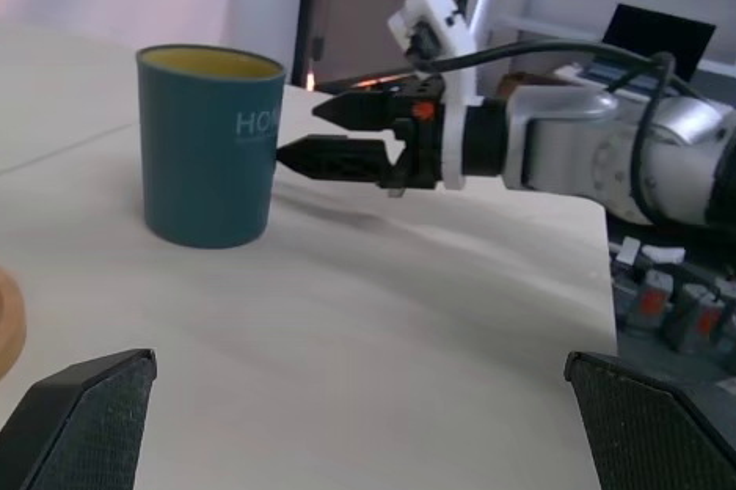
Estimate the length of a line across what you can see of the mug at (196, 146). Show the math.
Actual size ≈ 7.3 cm
Edge pixels: (142, 146), (276, 146)
Size in pixels = 276 - 142 = 134 px
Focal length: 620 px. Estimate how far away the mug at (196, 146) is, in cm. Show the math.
Distance from the camera = focal length * actual size / size in pixels = 620 * 7.3 / 134 = 33.8 cm
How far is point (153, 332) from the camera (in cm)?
29.6
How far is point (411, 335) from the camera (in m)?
0.32
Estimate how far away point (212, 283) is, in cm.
33.7
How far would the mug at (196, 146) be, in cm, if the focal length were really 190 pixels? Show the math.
Distance from the camera = focal length * actual size / size in pixels = 190 * 7.3 / 134 = 10.4 cm
